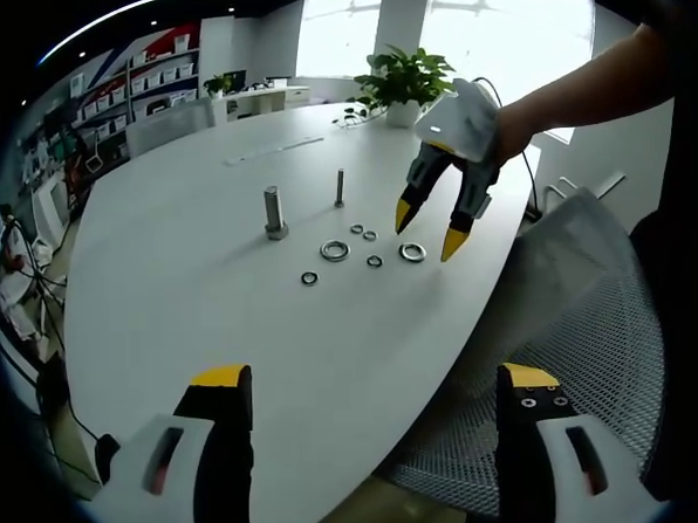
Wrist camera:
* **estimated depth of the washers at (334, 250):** 11.9 in
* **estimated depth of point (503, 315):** 9.8 in
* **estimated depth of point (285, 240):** 12.3 in
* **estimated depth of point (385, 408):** 6.7 in
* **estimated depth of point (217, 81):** 89.6 in
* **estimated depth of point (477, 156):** 7.5 in
